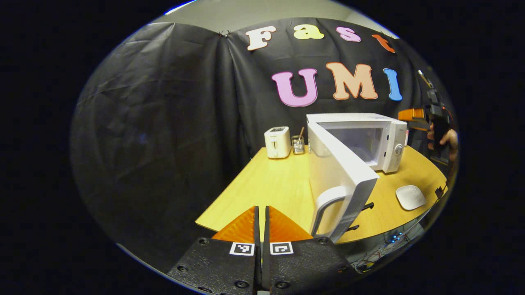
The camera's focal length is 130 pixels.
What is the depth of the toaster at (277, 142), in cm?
70.2
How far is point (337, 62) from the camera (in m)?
0.545
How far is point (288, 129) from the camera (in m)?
0.727
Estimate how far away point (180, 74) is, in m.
0.456
